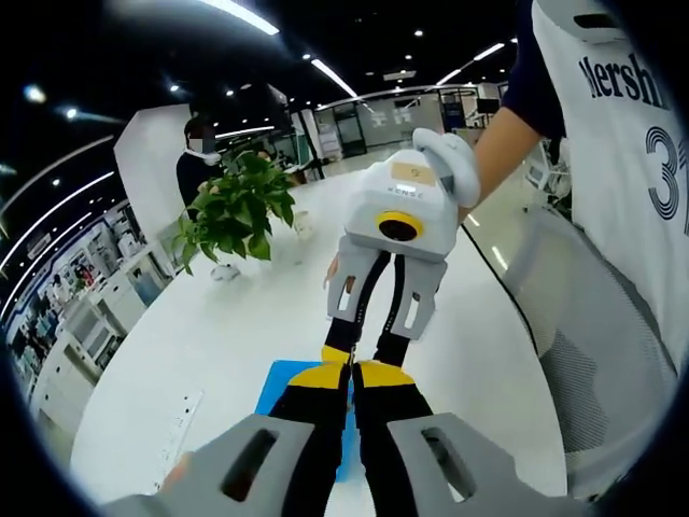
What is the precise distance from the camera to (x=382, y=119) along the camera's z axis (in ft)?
17.105

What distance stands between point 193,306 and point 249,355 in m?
0.365

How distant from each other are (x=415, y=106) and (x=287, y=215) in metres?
6.123

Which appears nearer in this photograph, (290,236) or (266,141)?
(290,236)

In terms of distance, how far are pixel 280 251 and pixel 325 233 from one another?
167mm

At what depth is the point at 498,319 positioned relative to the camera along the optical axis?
30.9cm

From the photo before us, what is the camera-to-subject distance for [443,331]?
0.331 metres

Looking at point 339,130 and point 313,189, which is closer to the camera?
point 313,189

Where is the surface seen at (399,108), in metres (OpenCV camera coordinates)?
(1.363, -4.048, 4.966)

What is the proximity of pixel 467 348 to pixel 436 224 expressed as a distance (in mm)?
263

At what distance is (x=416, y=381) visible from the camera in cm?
27.3

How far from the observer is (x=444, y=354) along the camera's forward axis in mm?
295

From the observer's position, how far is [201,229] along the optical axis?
0.502 m

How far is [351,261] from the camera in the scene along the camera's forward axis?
0.174m

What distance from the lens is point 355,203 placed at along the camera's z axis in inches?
5.00

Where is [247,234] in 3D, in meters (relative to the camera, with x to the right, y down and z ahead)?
(-0.254, -0.065, 0.525)

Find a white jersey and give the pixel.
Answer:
(614, 163)

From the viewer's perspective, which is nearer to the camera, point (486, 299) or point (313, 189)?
point (486, 299)
